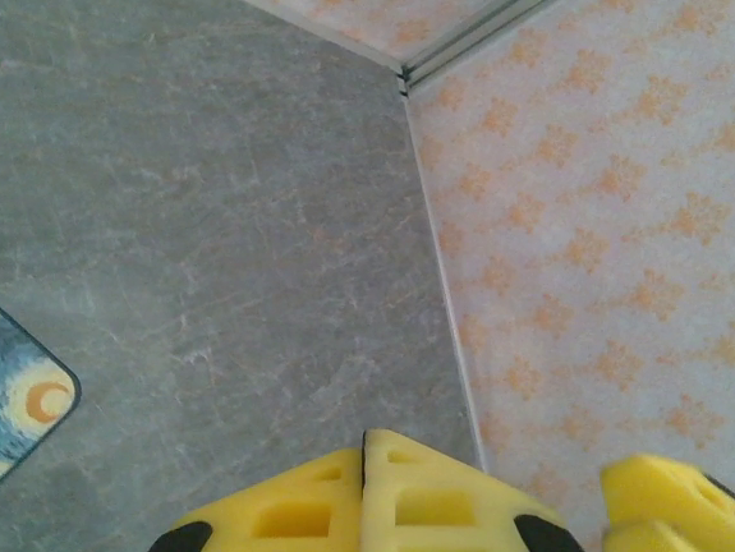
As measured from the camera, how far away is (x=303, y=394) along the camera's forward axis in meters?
0.456

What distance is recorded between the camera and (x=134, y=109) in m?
0.405

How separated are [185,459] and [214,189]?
8.84 inches

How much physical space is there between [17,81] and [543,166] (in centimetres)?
57.2

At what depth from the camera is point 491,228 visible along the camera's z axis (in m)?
0.711

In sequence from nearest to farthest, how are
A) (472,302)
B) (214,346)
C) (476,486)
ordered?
1. (476,486)
2. (214,346)
3. (472,302)

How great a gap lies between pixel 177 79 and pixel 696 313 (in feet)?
1.895

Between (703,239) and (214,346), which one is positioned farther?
(703,239)

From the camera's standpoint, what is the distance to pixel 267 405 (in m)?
0.426

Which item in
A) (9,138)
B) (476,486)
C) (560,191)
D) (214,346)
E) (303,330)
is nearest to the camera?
(476,486)

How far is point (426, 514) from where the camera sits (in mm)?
69

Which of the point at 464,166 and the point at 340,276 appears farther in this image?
the point at 464,166

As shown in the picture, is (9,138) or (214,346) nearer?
(9,138)

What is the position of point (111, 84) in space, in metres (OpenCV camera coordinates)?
(-0.205, -0.154, 0.397)

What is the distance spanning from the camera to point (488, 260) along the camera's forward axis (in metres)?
0.714

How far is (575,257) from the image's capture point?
2.075ft

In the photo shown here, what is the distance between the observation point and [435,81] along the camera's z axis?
773mm

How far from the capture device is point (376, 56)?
2.334 feet

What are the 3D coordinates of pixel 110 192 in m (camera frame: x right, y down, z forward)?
(-0.194, -0.063, 0.374)

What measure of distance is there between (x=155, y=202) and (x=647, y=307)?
532 mm

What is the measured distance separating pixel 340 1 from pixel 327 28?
0.035 m

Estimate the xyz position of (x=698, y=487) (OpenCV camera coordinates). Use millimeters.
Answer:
(102, 65, 156)

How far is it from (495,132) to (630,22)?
19.9cm
